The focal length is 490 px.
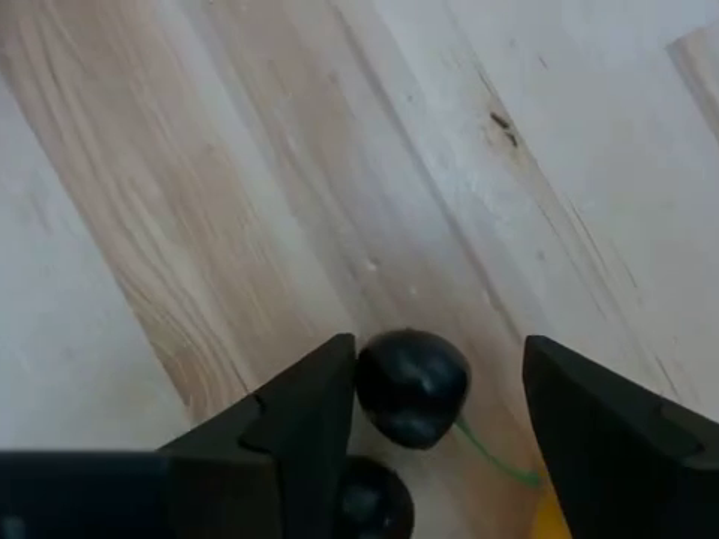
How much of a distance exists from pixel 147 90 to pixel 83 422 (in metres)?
0.079

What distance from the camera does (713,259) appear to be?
12.2 centimetres

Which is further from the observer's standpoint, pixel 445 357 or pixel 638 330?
pixel 638 330

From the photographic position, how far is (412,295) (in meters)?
0.119

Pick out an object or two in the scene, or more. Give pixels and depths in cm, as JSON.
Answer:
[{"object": "glossy dark berry", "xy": [411, 385], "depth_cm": 9.7}]

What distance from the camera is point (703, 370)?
0.120 m

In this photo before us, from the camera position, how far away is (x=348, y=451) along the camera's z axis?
0.116 m

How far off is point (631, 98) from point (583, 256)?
45mm

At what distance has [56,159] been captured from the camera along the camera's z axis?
117 mm

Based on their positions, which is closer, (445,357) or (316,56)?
(445,357)

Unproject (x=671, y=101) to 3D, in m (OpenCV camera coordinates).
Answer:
(0.085, -0.046, 0.125)

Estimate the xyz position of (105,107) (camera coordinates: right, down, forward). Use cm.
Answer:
(-6.0, -3.8, 11.8)

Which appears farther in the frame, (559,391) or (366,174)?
(366,174)

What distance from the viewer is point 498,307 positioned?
4.70 inches

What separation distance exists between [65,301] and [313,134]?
2.73 inches

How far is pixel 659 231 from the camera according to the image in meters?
0.122

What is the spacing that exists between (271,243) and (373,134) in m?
0.037

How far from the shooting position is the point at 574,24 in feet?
0.409
